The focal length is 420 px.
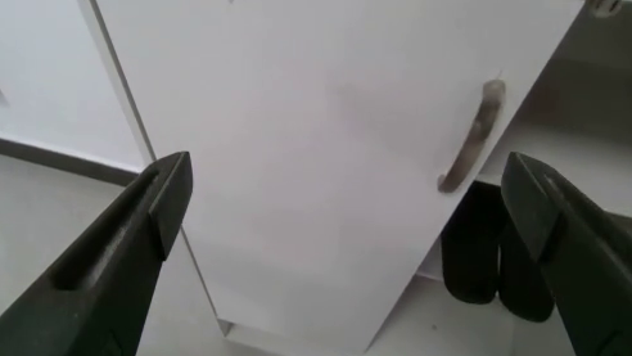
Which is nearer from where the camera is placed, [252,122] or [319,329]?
[252,122]

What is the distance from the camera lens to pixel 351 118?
0.932 ft

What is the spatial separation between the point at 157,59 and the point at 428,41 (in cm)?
17.5

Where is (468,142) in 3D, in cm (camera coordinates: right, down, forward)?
(9.5, -2.3, 26.0)

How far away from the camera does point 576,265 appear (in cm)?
9.2

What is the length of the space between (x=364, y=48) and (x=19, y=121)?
0.944 meters

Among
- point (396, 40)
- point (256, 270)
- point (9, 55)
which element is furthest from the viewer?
point (9, 55)

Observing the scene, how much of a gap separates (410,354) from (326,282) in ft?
1.041

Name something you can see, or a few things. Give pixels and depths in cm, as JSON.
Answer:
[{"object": "cabinet door", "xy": [297, 109], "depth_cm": 28.9}]

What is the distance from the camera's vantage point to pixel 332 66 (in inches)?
10.05

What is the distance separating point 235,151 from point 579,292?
0.925ft

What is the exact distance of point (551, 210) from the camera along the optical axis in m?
0.102

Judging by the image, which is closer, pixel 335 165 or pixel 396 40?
pixel 396 40

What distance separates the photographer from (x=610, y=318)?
8.0cm

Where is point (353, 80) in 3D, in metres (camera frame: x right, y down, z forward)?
(0.024, -0.060, 0.259)

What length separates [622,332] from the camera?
7.6 cm

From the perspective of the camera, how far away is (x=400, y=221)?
36.4 cm

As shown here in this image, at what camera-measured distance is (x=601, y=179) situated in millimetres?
405
